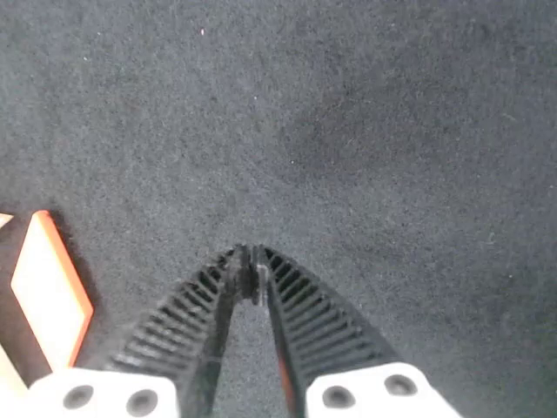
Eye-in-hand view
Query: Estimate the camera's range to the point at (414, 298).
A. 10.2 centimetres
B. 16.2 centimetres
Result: B
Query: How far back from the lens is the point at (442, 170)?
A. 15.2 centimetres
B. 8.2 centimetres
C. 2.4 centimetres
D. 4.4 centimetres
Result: A
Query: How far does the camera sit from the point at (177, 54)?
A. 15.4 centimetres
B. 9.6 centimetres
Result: A
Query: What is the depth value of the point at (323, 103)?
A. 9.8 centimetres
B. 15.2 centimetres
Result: B
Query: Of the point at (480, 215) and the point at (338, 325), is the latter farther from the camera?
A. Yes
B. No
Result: B
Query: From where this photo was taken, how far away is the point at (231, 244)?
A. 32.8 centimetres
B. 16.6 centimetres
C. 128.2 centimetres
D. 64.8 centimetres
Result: B
